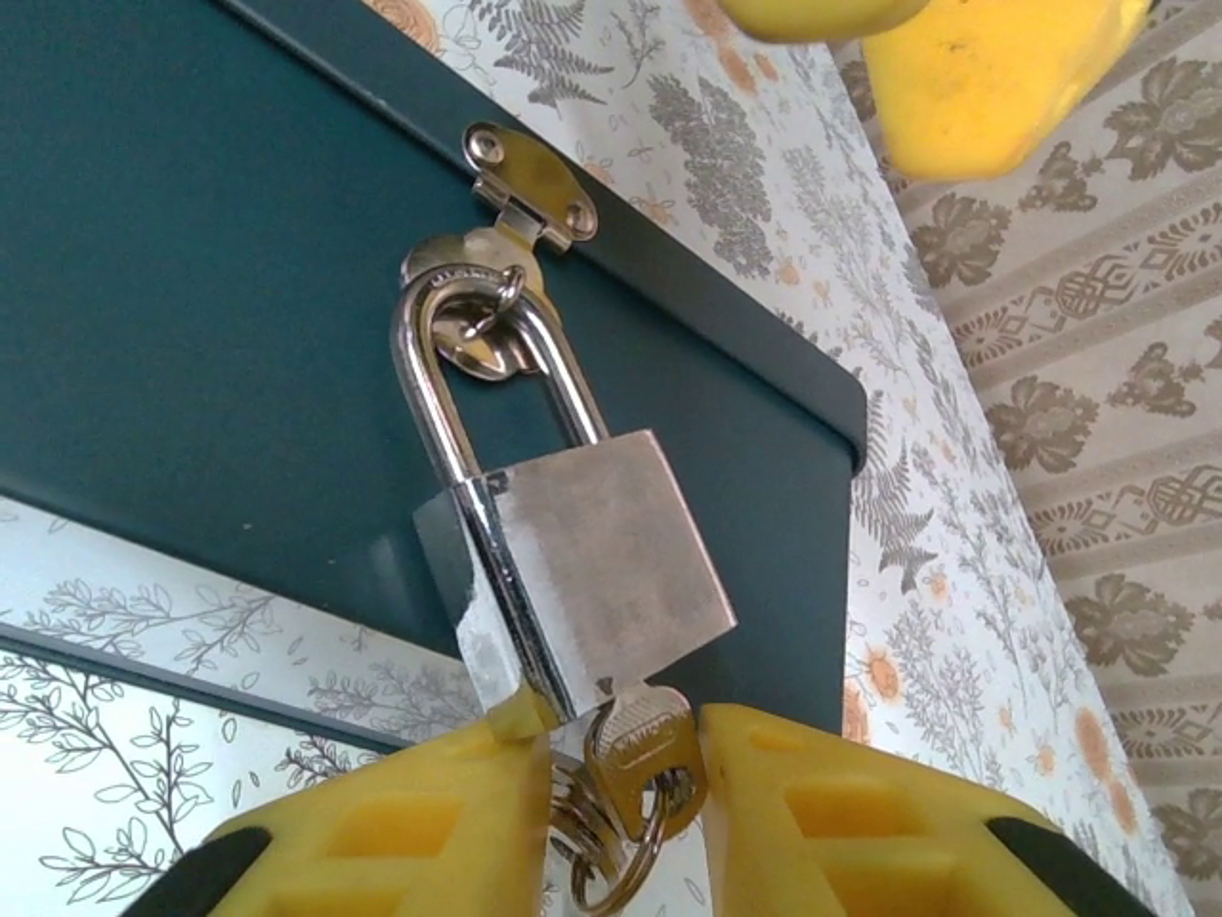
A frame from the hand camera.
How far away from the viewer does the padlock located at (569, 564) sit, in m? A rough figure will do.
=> 0.08 meters
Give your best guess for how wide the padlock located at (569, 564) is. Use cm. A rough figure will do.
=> 3 centimeters
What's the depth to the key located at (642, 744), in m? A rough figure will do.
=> 0.08 meters
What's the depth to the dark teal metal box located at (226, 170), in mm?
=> 81 millimeters
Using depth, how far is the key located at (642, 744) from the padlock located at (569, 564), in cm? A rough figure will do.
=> 2 centimeters
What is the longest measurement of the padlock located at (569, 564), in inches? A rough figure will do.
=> 2 inches
